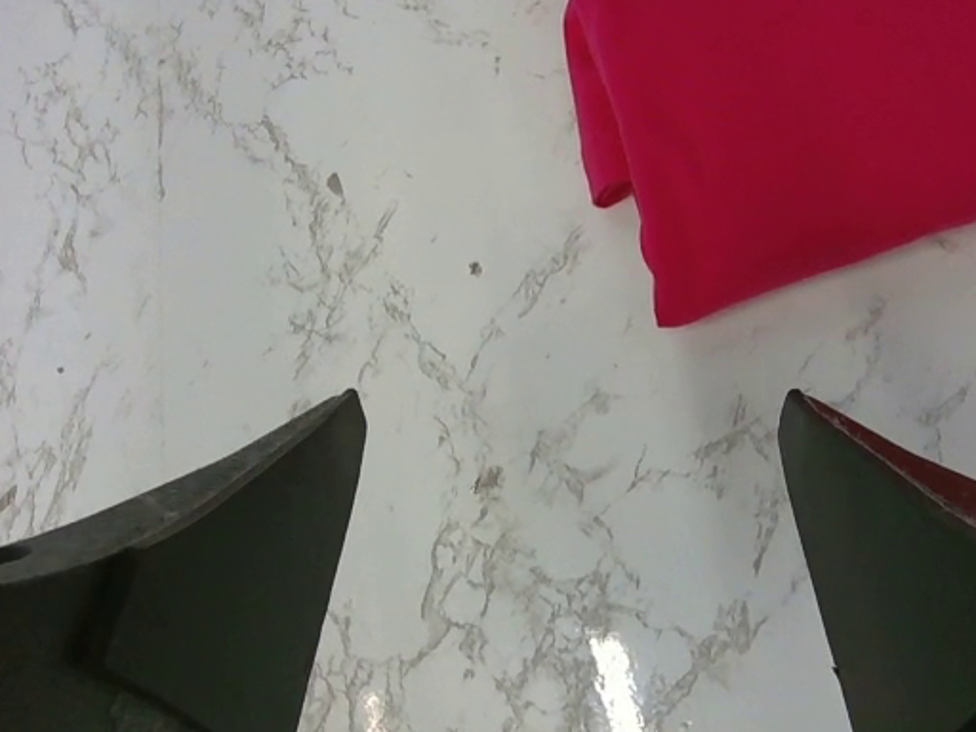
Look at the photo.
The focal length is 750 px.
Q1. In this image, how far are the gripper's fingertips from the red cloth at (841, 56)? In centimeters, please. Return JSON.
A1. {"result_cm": 15.0}

